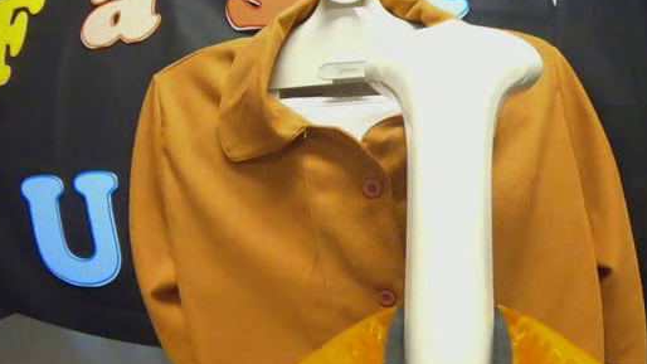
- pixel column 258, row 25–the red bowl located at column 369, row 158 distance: no red bowl in view
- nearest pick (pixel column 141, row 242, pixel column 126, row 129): pixel column 141, row 242
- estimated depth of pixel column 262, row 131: 32.2 centimeters
